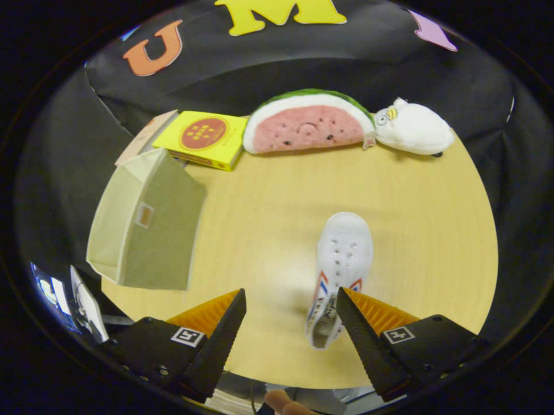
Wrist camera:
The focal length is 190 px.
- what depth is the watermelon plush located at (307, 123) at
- 32.4 centimeters
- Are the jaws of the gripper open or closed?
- Open.
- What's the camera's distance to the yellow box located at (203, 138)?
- 42.4 centimeters
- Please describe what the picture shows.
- A two-jawed gripper is positioned over a light wooden table holding a white shoe, a beige fabric bin, a yellow box, a watermelon plush and a white bird-like plush, with black material and colourful letters behind.
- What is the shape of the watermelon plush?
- It is shaped like a half-round slice.
